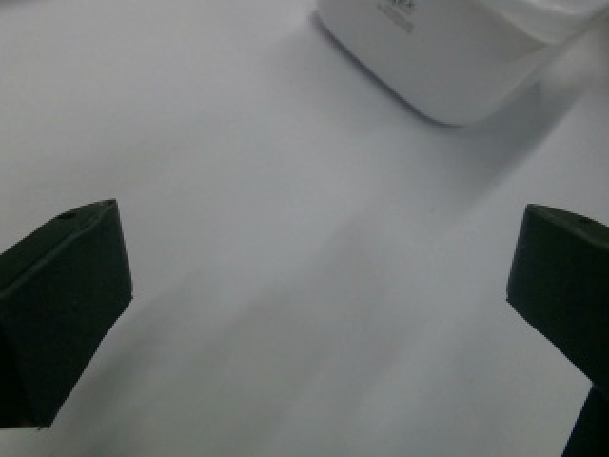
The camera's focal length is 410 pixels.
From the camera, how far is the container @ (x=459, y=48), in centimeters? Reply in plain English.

In camera coordinates, the container @ (x=459, y=48) has a depth of 16.0 cm.

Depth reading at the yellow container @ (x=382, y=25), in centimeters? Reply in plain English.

I'd need a view that shows the yellow container, and this one doesn't.

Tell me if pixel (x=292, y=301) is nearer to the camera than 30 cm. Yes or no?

yes

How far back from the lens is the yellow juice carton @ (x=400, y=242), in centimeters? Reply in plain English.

I can't tell, because I don't see any yellow juice carton.

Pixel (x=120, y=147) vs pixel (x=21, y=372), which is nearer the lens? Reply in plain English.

Of pixel (x=120, y=147) and pixel (x=21, y=372), the one in front from the camera's view is pixel (x=21, y=372).

